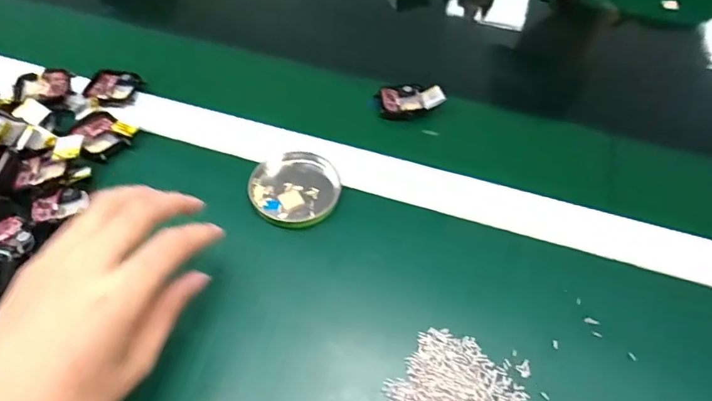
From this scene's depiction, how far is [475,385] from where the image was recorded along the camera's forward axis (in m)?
0.290

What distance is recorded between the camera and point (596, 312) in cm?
31.9

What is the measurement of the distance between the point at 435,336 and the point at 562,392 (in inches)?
3.09

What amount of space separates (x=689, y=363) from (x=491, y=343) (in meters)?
0.121

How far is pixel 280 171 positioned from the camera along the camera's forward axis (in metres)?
0.384

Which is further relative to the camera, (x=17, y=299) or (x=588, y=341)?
(x=588, y=341)

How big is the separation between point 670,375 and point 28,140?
46.3 cm

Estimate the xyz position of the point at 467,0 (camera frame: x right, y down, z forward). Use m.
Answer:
(0.228, -0.409, 1.019)

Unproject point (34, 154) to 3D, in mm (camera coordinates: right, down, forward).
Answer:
(-238, -34, 370)

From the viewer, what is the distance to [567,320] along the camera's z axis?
318mm

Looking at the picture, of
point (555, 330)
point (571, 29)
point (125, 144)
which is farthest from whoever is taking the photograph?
point (571, 29)

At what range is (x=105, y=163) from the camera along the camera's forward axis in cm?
38.2

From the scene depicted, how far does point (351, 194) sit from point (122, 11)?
117.7 centimetres

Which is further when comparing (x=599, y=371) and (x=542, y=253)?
(x=542, y=253)

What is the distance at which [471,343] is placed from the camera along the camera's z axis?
1.004 ft

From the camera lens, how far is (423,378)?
0.290 metres

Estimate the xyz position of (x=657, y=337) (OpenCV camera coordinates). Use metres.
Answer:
(0.189, 0.086, 0.311)

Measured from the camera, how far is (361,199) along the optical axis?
0.363 metres

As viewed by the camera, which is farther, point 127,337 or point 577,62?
point 577,62

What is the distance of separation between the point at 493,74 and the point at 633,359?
2.730 feet

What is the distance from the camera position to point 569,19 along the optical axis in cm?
92.6

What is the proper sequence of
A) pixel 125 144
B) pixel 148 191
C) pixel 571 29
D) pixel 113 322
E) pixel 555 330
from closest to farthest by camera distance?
1. pixel 113 322
2. pixel 148 191
3. pixel 555 330
4. pixel 125 144
5. pixel 571 29

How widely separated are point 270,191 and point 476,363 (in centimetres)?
18.8
